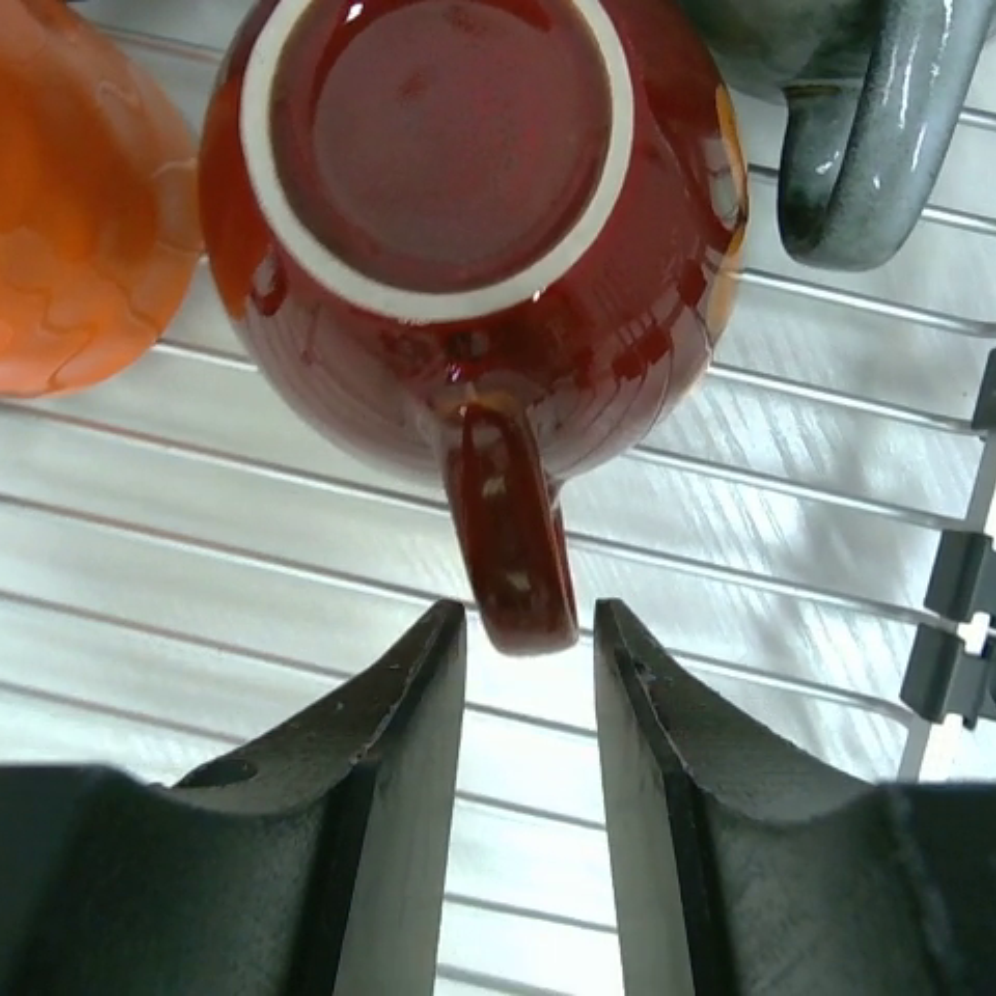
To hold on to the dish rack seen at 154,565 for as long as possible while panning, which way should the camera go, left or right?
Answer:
left
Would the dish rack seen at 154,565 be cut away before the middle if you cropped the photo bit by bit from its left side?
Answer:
yes
